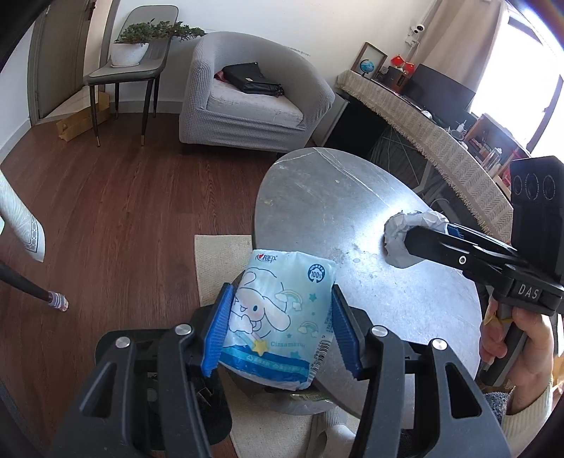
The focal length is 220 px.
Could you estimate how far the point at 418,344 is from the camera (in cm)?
6.9

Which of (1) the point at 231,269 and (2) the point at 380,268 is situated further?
(1) the point at 231,269

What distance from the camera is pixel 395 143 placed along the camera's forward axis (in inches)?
57.63

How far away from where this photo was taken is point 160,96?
1.112m

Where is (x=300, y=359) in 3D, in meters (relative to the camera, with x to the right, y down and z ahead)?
(0.010, 0.063, 0.094)

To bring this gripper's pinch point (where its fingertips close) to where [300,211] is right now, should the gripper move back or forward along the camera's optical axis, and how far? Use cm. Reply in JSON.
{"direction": "forward", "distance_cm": 11.0}

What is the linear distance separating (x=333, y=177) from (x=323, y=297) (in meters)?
0.246

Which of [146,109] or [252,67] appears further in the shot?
[252,67]

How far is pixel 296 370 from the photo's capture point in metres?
0.090

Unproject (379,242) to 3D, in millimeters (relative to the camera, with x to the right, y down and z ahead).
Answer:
(131, 11, 264)

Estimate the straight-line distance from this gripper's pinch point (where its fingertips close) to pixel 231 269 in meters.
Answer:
0.639

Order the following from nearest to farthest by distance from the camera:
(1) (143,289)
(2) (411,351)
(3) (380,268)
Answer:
(2) (411,351), (3) (380,268), (1) (143,289)

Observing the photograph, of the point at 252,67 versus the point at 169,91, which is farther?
the point at 169,91

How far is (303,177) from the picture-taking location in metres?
0.286

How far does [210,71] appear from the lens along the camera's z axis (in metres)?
0.652

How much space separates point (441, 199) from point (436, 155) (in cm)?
34.1

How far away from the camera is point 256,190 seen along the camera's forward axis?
3.435ft

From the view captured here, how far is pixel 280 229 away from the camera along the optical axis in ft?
0.695

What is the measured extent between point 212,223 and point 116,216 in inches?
16.05

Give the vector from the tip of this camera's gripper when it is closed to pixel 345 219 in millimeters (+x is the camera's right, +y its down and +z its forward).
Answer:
(83, -52, 133)

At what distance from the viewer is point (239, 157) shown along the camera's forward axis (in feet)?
3.833

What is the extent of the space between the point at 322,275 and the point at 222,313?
60 millimetres

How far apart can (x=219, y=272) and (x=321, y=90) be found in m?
0.946

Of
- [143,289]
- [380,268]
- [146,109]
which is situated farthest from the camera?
[146,109]

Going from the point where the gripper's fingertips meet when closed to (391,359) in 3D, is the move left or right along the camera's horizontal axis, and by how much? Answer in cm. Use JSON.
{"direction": "right", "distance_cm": 3.9}

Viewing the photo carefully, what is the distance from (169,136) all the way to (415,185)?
1.684m

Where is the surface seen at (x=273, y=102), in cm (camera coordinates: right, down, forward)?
(-3.4, -65.4, 94.0)
